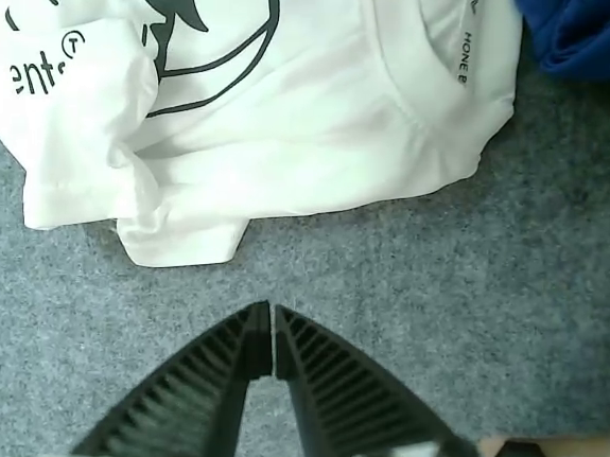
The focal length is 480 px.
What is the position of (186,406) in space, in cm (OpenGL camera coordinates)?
(-2.3, -3.4, -9.0)

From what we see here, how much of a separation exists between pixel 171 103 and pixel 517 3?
0.15 metres

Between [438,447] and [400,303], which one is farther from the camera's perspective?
[400,303]

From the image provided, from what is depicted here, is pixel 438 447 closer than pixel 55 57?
Yes

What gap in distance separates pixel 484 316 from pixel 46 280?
0.720 ft

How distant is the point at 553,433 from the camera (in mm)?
209

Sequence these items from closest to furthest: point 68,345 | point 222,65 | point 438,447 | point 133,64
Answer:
1. point 438,447
2. point 133,64
3. point 222,65
4. point 68,345

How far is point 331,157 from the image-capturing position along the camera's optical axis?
19.7 centimetres

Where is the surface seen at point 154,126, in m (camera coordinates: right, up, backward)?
(-0.067, 0.045, -0.212)

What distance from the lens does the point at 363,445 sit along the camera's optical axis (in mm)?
81

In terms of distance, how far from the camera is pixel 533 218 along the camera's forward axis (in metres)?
0.20

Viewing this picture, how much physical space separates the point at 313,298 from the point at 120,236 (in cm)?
9.4

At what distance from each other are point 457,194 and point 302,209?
0.216 ft

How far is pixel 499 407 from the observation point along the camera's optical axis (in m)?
0.21

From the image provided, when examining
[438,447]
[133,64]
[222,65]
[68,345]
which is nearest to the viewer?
[438,447]

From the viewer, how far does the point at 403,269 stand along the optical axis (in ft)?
0.70

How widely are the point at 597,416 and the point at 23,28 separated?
0.991ft

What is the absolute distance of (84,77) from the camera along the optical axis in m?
0.19

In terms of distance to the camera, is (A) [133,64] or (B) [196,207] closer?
(A) [133,64]

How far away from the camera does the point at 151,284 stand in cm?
24.1

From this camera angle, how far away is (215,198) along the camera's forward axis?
208 mm

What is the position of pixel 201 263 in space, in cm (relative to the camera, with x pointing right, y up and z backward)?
(-5.0, -1.7, -22.8)

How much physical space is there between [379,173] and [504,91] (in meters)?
0.06
